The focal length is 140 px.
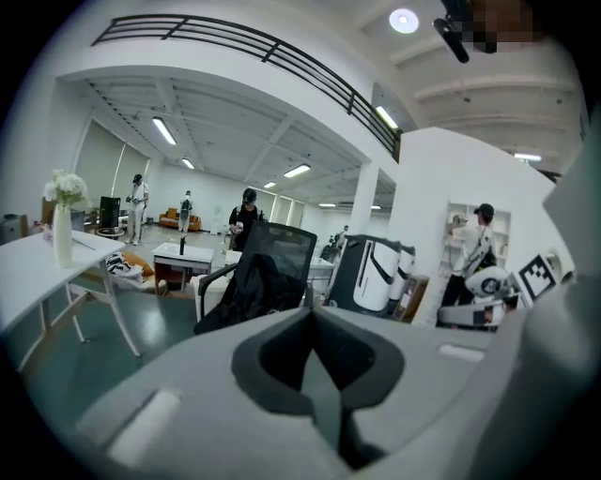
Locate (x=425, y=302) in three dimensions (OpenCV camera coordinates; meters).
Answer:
(1.611, 0.844, 1.451)

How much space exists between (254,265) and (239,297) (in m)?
0.172

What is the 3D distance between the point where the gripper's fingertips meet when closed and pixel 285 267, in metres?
0.829

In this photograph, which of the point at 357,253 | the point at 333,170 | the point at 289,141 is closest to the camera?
the point at 357,253

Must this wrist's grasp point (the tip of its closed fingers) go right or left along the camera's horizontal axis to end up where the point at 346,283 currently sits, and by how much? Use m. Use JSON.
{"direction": "right", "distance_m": 0.512}

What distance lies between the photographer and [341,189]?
4.808 m

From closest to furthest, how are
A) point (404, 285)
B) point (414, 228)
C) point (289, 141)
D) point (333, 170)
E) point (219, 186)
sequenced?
point (404, 285), point (414, 228), point (289, 141), point (333, 170), point (219, 186)

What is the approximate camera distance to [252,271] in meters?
0.581

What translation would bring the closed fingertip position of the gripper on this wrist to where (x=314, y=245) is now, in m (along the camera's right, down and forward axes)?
(0.059, -0.011, 0.855)

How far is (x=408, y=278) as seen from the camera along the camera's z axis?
1878 mm

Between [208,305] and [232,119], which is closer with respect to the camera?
[208,305]

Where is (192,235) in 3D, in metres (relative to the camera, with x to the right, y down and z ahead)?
(-4.134, -0.120, 4.437)

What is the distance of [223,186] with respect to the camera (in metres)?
5.256

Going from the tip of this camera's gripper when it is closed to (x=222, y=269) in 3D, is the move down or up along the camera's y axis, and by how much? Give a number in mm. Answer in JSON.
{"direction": "down", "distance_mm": 129}

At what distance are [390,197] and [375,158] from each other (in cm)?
244.3

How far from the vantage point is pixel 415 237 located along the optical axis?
217.9 cm

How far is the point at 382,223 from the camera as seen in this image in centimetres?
508.5

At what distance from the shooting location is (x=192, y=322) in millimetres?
942

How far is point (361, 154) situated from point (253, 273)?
2.340 meters

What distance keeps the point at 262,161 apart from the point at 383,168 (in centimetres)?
318.6

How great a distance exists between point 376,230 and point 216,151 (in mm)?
6058

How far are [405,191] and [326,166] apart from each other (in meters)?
1.905

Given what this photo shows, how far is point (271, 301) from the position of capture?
592mm

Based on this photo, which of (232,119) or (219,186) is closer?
(232,119)

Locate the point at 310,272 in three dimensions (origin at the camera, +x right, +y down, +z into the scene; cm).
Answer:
(8.4, 46.5, 193.8)

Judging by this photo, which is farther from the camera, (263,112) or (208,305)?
(263,112)

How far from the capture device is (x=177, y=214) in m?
4.510
